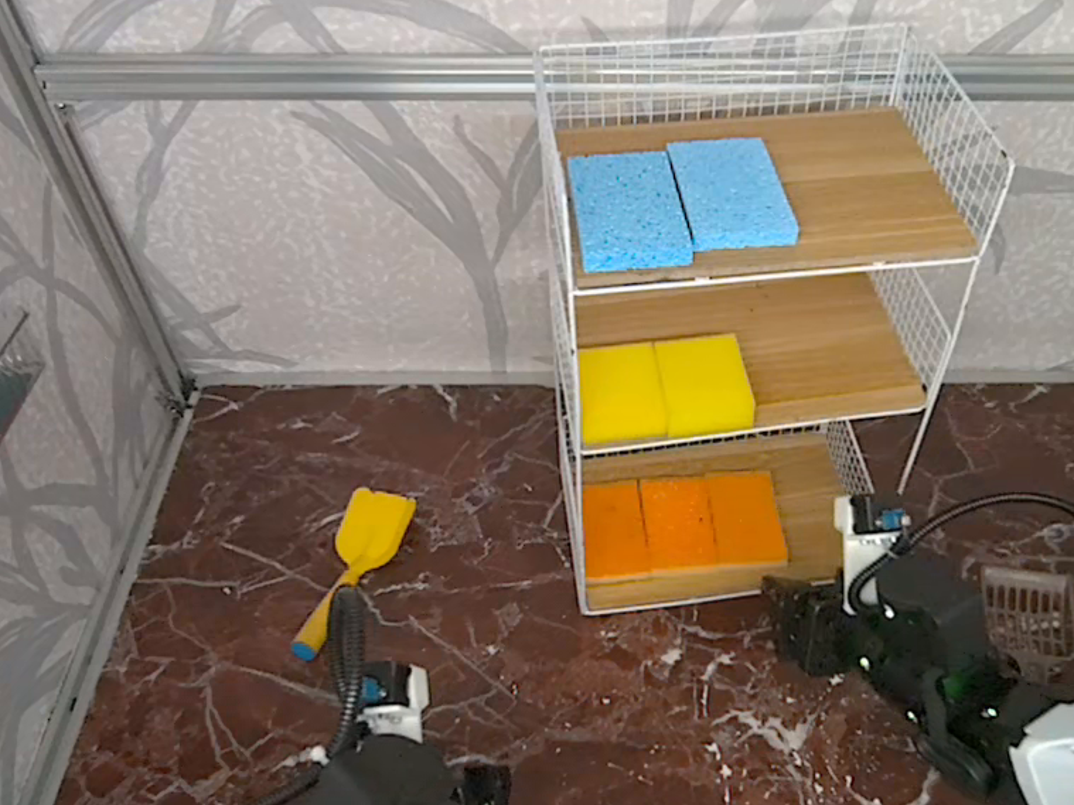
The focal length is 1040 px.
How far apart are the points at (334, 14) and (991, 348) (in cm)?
82.2
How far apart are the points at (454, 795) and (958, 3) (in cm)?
80.2
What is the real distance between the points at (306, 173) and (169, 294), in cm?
24.0
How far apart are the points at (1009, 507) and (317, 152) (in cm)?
81.5
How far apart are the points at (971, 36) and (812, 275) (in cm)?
39.2
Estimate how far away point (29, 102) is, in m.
0.957
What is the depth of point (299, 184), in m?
1.075
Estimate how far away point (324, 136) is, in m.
1.035
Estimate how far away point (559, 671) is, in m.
0.999
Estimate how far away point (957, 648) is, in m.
0.681
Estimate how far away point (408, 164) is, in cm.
105.7
